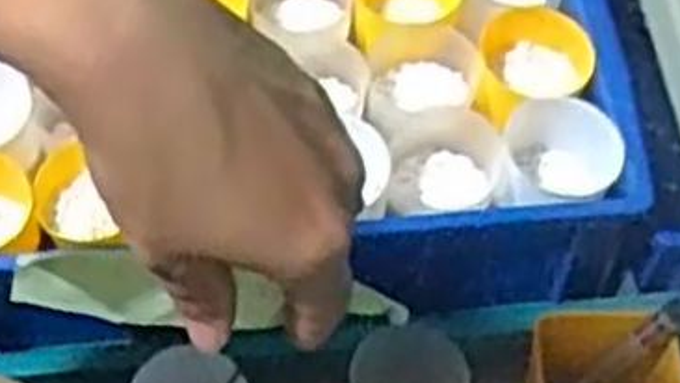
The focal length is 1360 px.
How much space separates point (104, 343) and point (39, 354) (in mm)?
38

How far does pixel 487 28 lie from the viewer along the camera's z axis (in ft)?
2.618

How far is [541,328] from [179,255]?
419 mm

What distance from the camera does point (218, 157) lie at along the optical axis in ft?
1.130

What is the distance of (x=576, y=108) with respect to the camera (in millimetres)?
754

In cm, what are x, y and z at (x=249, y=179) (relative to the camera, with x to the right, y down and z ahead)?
(-2.3, -0.3, 35.1)

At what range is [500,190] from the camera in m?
0.738

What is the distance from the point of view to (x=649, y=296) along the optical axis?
30.72 inches

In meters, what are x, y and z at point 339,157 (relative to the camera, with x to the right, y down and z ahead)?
(0.000, -0.009, 0.374)

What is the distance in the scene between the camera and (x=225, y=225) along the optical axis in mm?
355

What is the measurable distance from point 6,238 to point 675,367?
36.1cm

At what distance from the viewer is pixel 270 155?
35.2 centimetres

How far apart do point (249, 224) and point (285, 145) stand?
0.073 ft

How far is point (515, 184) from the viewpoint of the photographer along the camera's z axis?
735 mm

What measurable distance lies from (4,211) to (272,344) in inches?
6.42

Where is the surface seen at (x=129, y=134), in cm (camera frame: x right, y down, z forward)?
(-5.2, -1.4, 33.4)

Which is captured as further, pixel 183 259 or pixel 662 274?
pixel 662 274

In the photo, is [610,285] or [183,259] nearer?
[183,259]

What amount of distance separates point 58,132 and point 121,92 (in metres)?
0.421

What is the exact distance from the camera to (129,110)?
33.0 cm
